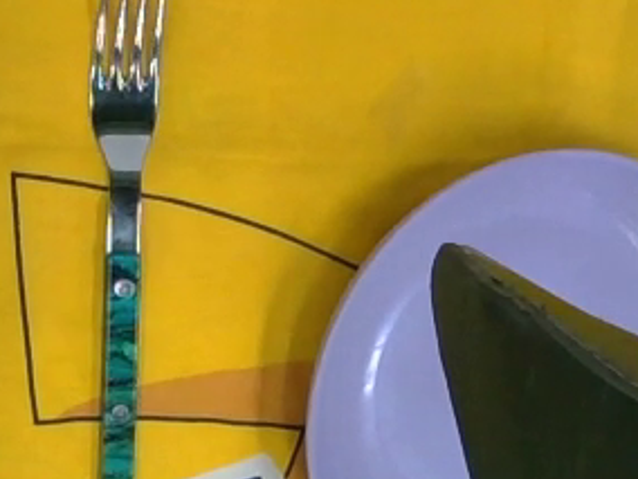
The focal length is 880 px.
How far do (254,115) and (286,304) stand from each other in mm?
73

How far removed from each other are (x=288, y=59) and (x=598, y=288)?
6.43 inches

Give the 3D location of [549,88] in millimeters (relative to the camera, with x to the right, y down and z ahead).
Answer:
(90, -60, 363)

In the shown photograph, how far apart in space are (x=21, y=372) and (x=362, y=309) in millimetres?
124

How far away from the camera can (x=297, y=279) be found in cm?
33.7

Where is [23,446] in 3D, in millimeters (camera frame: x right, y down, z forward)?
(-106, 74, 309)

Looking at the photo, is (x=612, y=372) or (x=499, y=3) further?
(x=499, y=3)

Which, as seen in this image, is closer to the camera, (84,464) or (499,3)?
(84,464)

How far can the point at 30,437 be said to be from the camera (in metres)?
0.309

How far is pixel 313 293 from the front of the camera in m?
0.340

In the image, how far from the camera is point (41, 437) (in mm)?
311

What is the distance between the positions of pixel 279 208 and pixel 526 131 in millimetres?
107

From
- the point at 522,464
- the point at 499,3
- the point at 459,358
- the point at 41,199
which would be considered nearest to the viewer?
the point at 522,464

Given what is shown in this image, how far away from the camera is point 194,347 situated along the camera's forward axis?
1.072 feet

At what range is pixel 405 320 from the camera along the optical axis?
35.1 cm

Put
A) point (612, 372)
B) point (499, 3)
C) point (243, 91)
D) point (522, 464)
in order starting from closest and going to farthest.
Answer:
point (612, 372) → point (522, 464) → point (243, 91) → point (499, 3)

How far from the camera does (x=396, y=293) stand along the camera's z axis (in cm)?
34.2

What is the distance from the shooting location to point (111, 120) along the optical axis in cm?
29.6

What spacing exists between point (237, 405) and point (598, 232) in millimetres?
160

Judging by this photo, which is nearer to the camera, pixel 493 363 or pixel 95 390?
pixel 493 363

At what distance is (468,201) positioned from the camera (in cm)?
33.7

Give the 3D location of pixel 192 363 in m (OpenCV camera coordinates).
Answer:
(-0.047, 0.046, 0.328)

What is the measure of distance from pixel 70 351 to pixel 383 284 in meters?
0.116
